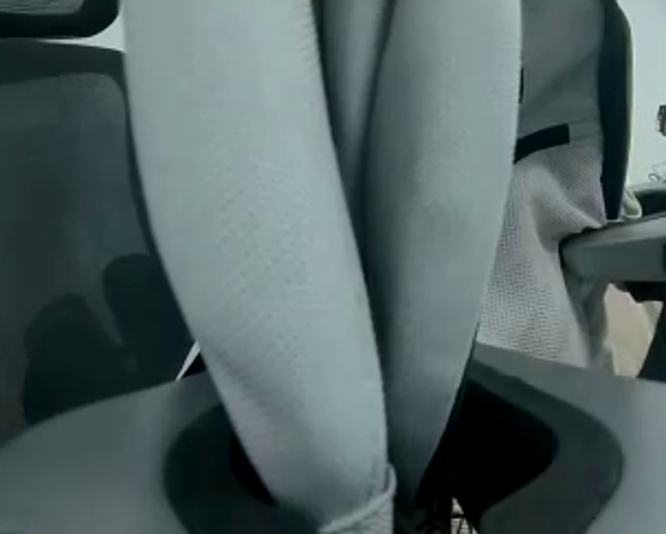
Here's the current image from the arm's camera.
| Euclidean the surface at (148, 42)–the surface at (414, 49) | 5.2 centimeters. |
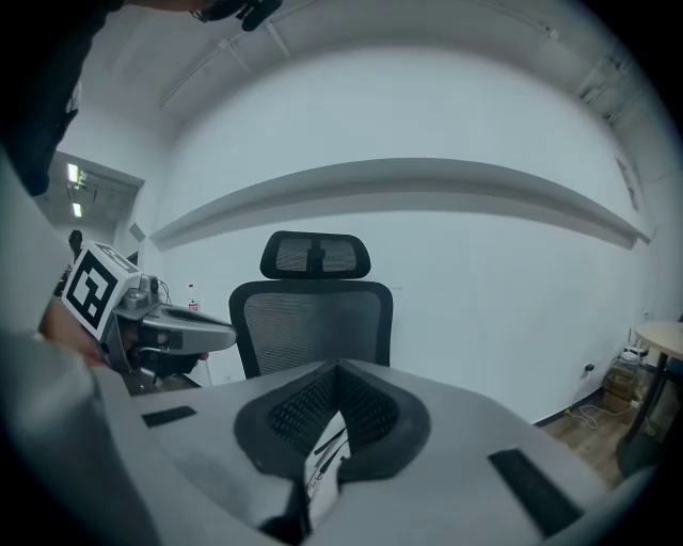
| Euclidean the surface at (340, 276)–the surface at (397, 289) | 22.3 centimeters. |
